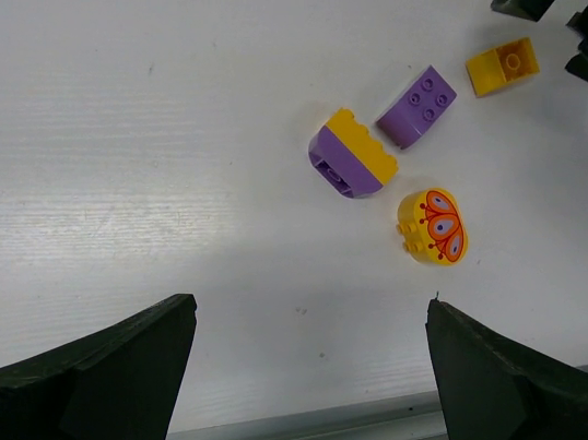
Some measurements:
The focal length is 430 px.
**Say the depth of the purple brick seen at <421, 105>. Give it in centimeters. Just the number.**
32.2

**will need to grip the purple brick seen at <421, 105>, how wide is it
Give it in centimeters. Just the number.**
3.0

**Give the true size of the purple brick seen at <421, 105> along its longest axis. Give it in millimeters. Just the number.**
59

